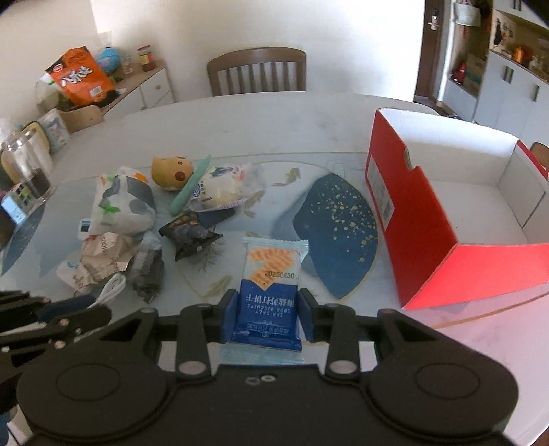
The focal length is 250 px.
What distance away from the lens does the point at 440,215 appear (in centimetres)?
15.5

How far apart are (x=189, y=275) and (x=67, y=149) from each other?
666 millimetres

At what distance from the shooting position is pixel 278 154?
39.9 centimetres

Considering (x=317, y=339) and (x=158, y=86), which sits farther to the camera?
(x=158, y=86)

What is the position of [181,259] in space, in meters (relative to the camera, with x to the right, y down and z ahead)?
(-0.099, 0.029, 0.283)

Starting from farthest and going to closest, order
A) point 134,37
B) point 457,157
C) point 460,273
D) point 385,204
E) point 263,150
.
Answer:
1. point 134,37
2. point 263,150
3. point 457,157
4. point 385,204
5. point 460,273

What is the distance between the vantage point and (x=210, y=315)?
0.099 metres

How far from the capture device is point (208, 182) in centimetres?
29.7

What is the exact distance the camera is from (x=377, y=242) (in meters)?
0.276

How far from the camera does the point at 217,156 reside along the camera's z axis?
16.20 inches

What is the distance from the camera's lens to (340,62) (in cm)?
100.4

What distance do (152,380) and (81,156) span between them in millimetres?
688

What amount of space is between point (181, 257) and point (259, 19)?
1166 mm

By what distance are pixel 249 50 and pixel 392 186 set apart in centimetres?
105.1

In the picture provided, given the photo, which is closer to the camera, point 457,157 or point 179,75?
point 457,157

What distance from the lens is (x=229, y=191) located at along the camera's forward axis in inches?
11.42

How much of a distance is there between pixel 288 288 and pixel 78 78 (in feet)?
2.973

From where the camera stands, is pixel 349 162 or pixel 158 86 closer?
pixel 349 162

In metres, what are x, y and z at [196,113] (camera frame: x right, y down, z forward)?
(-0.169, -0.286, 0.544)

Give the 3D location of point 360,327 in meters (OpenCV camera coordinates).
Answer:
(0.035, 0.035, 0.087)

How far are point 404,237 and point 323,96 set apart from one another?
47.0 centimetres

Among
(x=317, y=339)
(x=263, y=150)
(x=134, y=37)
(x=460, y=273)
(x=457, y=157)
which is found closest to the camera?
(x=317, y=339)

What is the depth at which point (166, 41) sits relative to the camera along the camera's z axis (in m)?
0.917
